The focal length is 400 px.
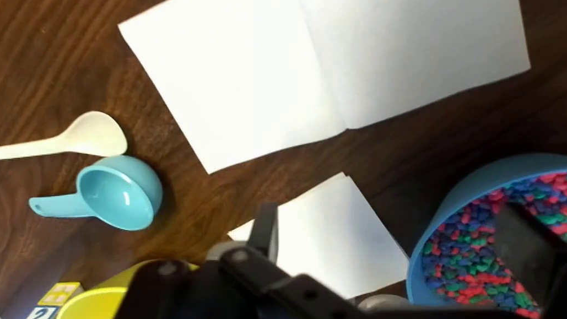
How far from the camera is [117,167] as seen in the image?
29.6 centimetres

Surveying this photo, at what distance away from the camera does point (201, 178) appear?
1.078ft

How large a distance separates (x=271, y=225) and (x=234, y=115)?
171 millimetres

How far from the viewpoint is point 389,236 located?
0.326 metres

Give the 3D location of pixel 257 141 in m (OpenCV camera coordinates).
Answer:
(-0.019, -0.013, 0.301)

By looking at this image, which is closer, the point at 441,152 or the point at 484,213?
the point at 484,213

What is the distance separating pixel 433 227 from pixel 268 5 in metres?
0.167

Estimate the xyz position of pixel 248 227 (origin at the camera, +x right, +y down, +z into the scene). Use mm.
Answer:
(-29, 58, 345)

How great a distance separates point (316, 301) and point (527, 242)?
0.086m

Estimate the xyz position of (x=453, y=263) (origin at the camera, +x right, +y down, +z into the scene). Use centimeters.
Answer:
(11.9, 7.3, 27.6)

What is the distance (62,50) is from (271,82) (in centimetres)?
14.7

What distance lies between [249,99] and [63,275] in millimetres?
291

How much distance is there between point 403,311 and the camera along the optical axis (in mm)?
93

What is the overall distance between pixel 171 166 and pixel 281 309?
256mm

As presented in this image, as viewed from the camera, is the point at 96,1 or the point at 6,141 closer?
the point at 96,1

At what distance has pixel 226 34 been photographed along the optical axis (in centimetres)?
26.5

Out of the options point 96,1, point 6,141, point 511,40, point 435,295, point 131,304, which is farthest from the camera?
point 6,141

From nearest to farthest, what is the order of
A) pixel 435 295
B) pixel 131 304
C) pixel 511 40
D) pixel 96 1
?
pixel 131 304
pixel 511 40
pixel 96 1
pixel 435 295

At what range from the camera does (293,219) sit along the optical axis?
1.094 ft

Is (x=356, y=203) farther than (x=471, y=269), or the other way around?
(x=356, y=203)

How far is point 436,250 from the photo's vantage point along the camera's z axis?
269 millimetres

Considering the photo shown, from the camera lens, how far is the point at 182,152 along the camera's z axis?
0.319 metres

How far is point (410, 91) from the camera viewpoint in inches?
10.26
